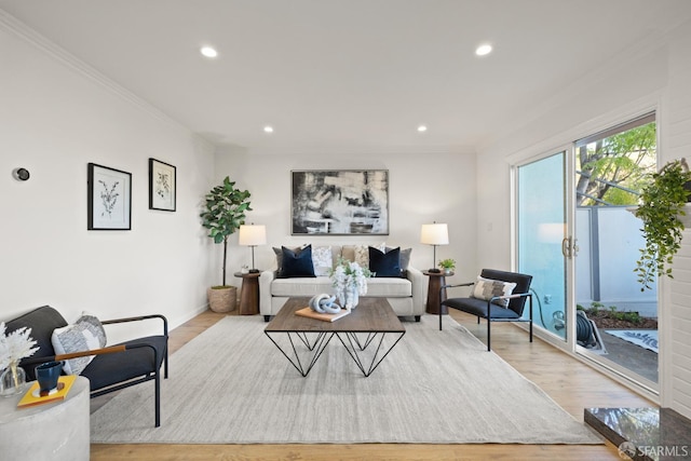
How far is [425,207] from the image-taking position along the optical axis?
5.07 meters

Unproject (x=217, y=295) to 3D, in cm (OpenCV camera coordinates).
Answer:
(-189, 96, 444)

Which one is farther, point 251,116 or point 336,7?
point 251,116

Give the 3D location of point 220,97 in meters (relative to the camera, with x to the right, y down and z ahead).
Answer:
(-1.31, -1.39, 3.15)

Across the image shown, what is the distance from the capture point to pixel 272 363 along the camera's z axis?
2.78 m

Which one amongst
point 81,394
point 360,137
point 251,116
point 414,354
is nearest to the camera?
point 81,394

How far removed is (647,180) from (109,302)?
4.79 metres

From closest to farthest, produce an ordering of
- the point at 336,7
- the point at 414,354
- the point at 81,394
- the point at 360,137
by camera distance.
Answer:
the point at 81,394 → the point at 336,7 → the point at 414,354 → the point at 360,137

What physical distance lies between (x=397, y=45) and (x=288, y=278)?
315cm

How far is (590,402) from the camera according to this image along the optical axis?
85.5 inches

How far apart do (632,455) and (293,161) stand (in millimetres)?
4845

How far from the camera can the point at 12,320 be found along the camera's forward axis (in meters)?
1.97

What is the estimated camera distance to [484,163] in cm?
475

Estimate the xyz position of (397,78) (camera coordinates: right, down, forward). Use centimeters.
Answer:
(47, -138, 272)

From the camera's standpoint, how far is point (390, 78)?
2.73 m

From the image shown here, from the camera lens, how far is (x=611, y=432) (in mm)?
1738

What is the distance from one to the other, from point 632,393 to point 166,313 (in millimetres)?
4562

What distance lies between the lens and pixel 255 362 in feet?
9.21

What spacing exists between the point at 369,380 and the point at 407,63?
8.60 ft

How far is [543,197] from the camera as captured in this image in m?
3.45

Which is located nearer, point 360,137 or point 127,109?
point 127,109

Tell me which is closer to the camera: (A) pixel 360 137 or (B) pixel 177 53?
(B) pixel 177 53

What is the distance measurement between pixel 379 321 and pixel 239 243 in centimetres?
305
